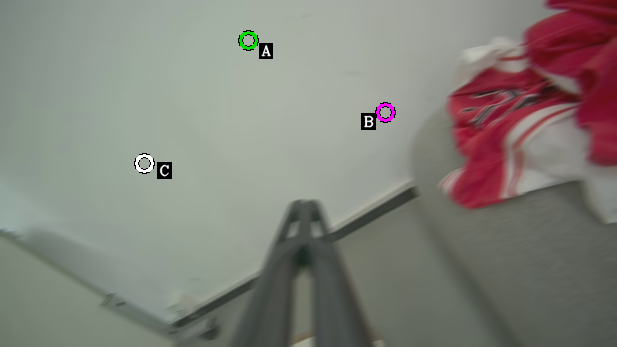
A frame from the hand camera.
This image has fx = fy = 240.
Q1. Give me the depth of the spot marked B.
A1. 611 mm

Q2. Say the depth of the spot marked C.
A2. 678 mm

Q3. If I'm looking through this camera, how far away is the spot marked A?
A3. 525 mm

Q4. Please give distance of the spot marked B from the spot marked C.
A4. 698 mm

